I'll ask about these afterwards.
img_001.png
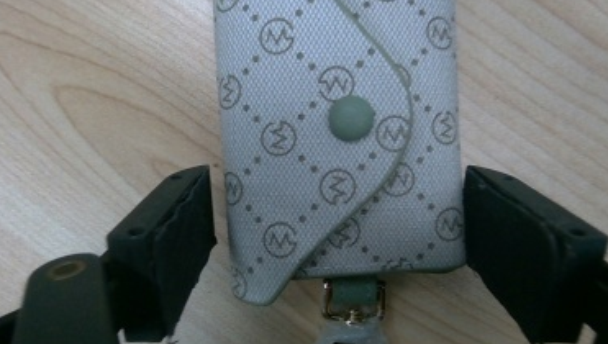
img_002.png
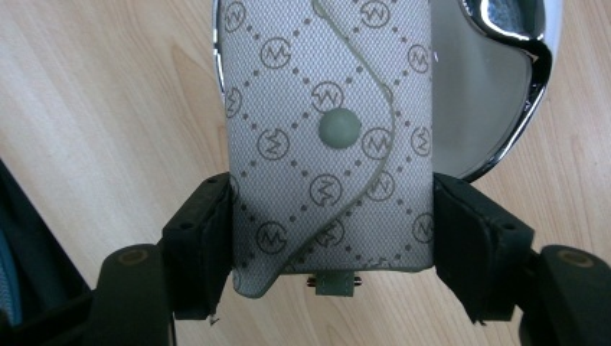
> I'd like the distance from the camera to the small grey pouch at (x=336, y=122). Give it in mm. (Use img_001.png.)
84 mm
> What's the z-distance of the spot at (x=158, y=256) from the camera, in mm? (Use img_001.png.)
64 mm
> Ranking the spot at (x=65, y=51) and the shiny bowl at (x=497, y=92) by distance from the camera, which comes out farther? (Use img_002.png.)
The spot at (x=65, y=51)
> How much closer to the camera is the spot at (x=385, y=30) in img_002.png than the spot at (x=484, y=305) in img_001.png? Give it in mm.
32 mm
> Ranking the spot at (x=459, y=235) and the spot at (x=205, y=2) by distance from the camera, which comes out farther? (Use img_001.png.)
The spot at (x=205, y=2)
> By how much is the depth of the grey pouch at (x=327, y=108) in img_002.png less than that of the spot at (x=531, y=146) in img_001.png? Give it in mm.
33 mm
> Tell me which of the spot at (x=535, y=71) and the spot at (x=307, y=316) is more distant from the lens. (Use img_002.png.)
The spot at (x=307, y=316)
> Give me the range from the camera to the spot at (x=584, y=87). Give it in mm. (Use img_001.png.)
107 mm
